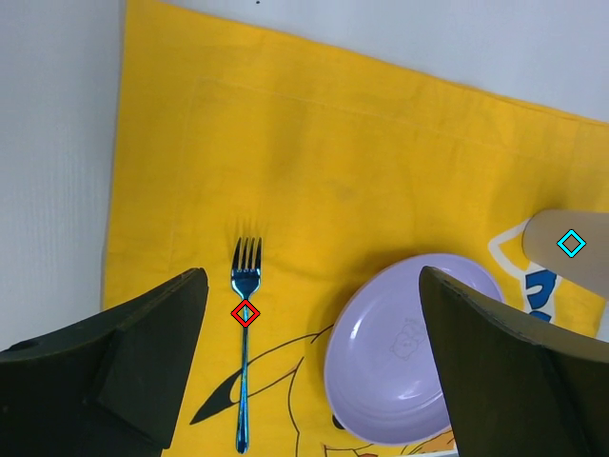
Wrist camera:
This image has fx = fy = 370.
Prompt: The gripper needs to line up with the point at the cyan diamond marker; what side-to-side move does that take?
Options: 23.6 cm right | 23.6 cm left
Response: 23.6 cm right

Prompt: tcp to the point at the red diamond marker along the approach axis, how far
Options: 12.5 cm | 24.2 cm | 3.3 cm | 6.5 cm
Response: 6.5 cm

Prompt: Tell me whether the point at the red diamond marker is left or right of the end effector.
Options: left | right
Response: left

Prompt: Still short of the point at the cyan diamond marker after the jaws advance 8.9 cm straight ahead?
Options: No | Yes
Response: Yes

